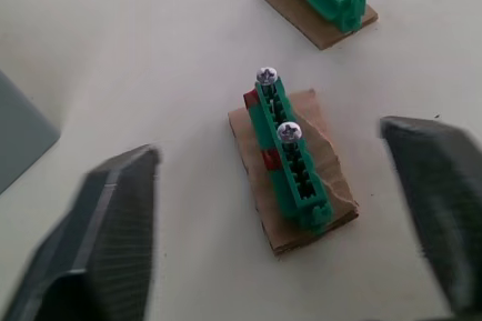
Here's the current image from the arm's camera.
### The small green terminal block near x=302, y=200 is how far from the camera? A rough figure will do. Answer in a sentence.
The small green terminal block near x=302, y=200 appears at a camera distance of 5 inches.

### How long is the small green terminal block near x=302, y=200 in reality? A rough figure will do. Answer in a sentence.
The object referred to as the small green terminal block near x=302, y=200 is roughly 2 inches long.

